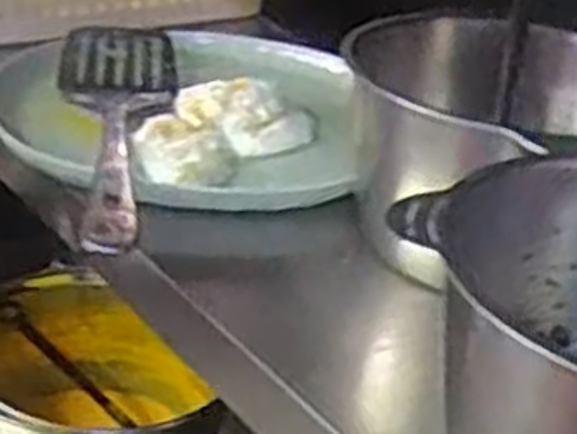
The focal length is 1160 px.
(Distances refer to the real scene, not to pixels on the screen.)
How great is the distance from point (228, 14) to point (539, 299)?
0.495 m

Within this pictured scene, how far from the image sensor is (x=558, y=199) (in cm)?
48.9

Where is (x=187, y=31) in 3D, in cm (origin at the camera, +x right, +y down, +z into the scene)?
(-7.2, -13.2, 83.7)

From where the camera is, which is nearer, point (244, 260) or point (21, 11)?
point (244, 260)

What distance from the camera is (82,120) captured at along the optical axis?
27.97 inches

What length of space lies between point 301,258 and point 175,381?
356 millimetres

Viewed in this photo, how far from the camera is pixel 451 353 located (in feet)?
1.396

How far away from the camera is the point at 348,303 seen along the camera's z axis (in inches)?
23.22

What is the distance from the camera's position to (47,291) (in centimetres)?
90.4

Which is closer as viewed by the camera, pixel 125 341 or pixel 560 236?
pixel 560 236

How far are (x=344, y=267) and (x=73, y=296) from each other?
1.158ft

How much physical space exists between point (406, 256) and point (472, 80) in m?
0.120

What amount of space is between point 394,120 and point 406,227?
0.145 meters

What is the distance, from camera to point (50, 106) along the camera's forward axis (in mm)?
728

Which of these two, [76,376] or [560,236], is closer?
[560,236]

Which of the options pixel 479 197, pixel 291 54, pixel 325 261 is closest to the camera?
pixel 479 197

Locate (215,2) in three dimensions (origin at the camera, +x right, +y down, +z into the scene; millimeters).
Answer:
(-57, -166, 913)

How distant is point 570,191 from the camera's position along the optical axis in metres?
0.489

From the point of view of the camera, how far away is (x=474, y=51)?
639 mm

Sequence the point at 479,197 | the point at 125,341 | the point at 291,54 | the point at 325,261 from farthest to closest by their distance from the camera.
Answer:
1. the point at 125,341
2. the point at 291,54
3. the point at 325,261
4. the point at 479,197

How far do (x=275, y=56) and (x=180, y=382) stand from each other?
11.31 inches

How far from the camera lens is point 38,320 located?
3.026 ft

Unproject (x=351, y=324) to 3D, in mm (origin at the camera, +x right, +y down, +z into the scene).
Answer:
(31, 53, 573)
